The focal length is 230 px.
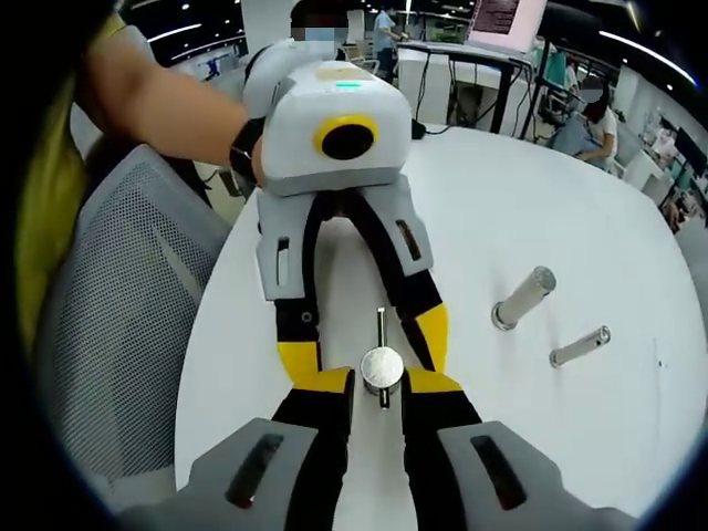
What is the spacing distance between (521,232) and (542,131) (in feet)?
9.94

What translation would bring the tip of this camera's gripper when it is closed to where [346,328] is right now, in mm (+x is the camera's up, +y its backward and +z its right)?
(15, -50, -20)

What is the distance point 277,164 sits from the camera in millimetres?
95

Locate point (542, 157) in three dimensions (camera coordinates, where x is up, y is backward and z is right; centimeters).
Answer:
(22.0, -33.3, 34.8)

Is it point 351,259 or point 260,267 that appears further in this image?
point 351,259

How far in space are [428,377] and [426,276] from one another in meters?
0.06

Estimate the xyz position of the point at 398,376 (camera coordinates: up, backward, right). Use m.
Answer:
(-0.051, -0.101, 0.014)

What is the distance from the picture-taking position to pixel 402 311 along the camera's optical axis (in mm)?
130

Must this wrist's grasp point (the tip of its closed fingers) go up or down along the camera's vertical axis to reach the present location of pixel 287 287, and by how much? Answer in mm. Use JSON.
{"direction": "up", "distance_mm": 52}

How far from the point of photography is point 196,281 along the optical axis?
214 mm

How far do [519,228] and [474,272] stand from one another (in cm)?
9.7

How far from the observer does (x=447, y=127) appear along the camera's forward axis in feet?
1.20

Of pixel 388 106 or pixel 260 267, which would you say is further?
pixel 260 267

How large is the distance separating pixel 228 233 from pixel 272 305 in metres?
0.13

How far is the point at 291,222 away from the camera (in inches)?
4.72

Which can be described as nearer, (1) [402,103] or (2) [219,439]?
(1) [402,103]

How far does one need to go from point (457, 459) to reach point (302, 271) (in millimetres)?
106

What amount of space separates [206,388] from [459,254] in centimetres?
26.0

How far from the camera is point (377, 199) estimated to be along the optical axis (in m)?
0.14

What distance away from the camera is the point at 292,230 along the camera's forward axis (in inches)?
4.70

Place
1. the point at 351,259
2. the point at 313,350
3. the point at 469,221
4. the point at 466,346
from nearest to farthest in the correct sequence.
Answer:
the point at 313,350 → the point at 466,346 → the point at 351,259 → the point at 469,221

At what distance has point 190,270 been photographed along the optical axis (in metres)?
0.21

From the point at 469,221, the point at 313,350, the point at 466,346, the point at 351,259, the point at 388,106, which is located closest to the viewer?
the point at 388,106

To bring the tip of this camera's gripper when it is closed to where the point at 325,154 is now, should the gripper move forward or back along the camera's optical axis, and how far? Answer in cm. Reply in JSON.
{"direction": "back", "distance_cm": 3.3}

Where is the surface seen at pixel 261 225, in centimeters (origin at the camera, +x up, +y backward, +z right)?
(2.3, -11.7, -5.8)

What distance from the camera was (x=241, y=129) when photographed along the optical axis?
152 mm

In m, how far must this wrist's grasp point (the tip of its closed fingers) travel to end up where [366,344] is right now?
0.04
